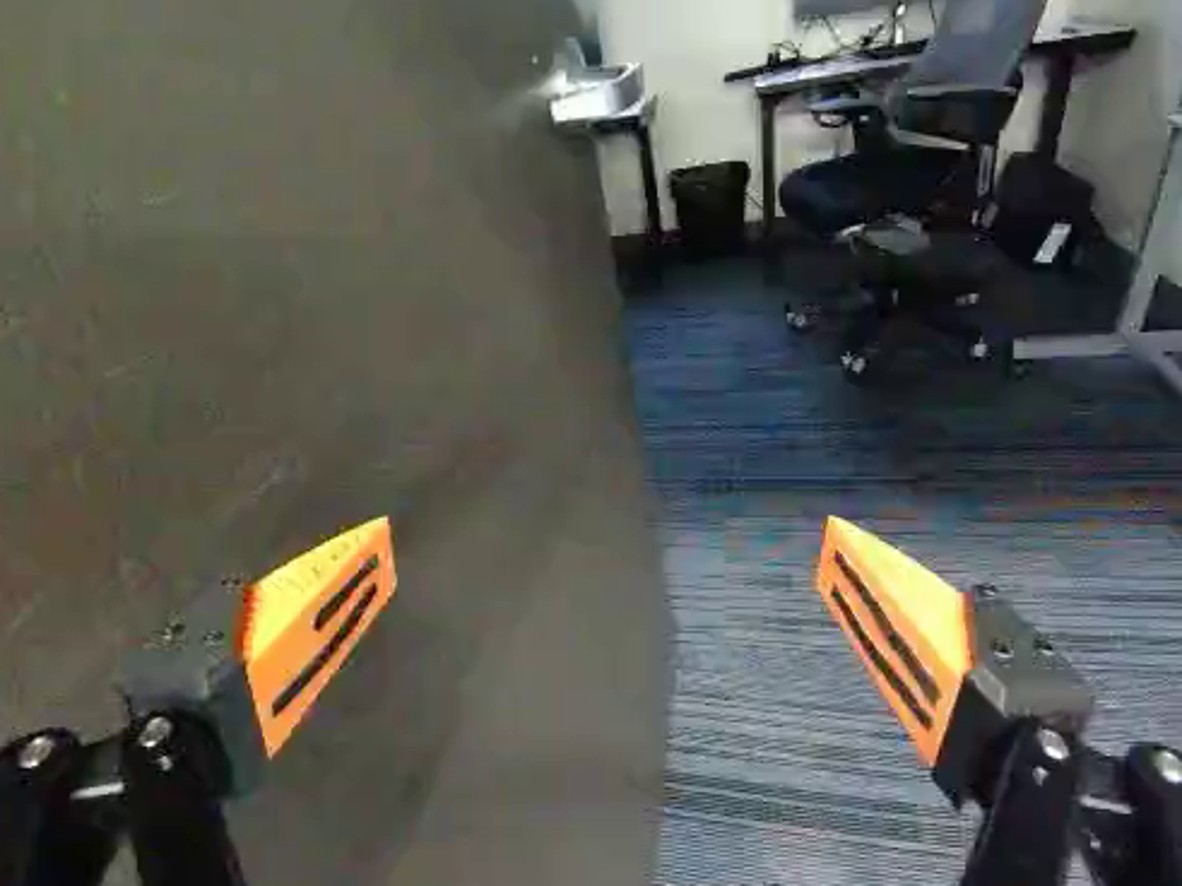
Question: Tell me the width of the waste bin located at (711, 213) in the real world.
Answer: about 0.34 meters

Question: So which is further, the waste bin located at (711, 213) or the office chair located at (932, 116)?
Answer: the waste bin

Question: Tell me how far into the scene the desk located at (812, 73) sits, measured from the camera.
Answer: about 2.24 meters

